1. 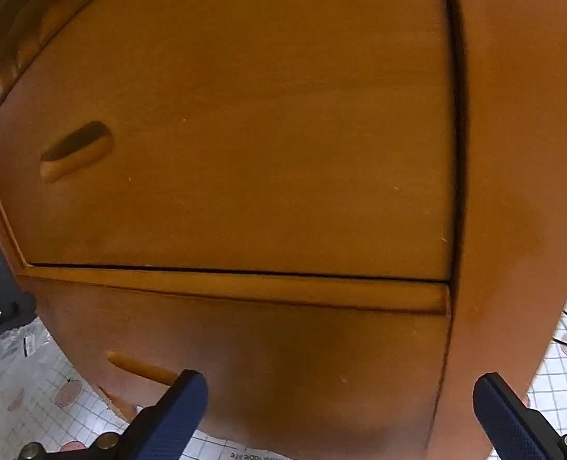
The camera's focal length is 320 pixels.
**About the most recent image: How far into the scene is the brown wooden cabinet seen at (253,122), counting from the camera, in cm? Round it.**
11cm.

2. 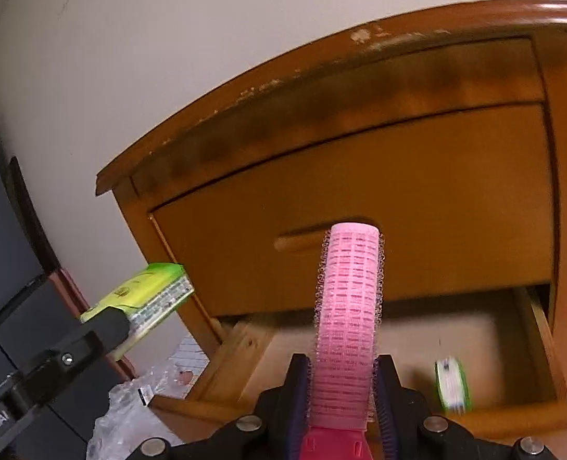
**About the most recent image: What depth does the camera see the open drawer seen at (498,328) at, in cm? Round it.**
29cm.

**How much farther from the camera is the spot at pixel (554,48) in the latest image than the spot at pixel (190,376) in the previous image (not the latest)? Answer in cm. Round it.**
3cm.

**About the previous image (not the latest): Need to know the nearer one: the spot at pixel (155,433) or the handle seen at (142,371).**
The spot at pixel (155,433).

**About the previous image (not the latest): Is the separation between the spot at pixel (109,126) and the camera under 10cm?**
No.

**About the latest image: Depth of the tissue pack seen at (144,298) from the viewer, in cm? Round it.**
16cm.

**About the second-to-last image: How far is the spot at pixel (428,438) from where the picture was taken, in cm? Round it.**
15cm.

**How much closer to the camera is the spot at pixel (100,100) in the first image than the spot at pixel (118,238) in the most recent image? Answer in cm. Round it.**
81cm.

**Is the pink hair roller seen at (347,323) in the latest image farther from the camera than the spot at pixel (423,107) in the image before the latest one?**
Yes.

